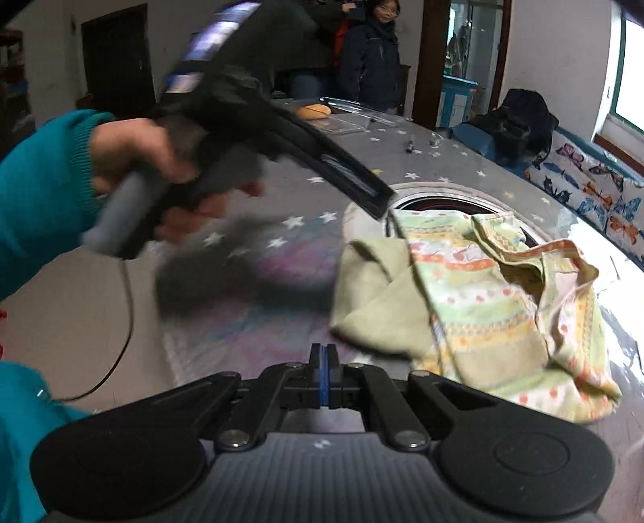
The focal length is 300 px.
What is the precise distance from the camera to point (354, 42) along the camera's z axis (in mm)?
1089

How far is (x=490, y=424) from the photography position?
2.17 inches

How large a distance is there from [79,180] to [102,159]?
0.017 metres

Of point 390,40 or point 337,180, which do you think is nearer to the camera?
point 337,180

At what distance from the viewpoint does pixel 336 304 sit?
0.253 meters

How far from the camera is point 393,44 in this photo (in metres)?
1.161

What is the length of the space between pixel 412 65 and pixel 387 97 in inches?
56.40

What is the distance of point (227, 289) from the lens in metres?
0.272

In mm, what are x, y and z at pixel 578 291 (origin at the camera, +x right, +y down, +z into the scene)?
(298, 15, 252)

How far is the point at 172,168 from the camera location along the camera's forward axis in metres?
0.133

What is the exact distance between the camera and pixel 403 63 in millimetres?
2199

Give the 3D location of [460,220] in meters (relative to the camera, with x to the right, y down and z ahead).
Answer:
(0.174, -0.073, 0.343)

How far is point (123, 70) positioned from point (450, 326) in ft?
15.403

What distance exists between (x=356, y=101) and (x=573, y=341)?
1452mm

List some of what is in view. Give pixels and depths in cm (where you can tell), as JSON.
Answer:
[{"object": "teal sleeve", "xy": [36, 193]}, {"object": "garment", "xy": [483, 298], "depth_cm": 25.8}]

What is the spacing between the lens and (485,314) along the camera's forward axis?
24.3 centimetres

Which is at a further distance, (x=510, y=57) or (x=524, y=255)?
(x=510, y=57)

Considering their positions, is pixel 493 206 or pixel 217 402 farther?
pixel 493 206
